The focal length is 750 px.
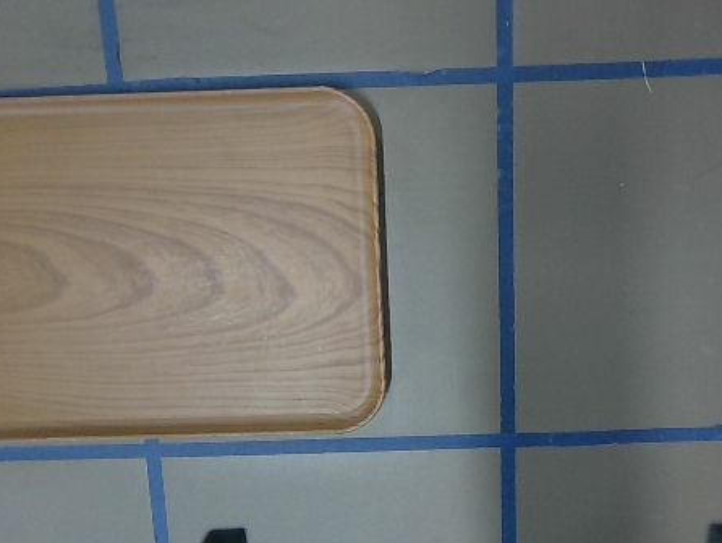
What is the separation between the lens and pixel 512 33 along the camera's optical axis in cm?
45.4

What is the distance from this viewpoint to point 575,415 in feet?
1.62

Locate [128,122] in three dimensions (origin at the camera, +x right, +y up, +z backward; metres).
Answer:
(-0.146, 0.094, -0.483)

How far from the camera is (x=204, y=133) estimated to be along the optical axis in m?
0.48

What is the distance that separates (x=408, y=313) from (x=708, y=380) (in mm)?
204

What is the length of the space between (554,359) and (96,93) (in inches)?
13.35

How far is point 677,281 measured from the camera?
473 millimetres

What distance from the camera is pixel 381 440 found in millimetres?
510

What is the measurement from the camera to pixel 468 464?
1.666ft

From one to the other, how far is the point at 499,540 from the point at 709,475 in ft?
0.49

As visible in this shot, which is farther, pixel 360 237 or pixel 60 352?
pixel 60 352

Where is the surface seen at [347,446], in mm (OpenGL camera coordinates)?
(-9, -119, -512)

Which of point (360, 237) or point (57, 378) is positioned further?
point (57, 378)

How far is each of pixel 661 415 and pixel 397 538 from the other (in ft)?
0.66

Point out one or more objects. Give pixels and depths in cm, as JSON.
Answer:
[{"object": "tray", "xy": [135, 263], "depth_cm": 50.0}]

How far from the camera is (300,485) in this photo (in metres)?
0.52

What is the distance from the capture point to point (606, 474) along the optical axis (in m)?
0.50
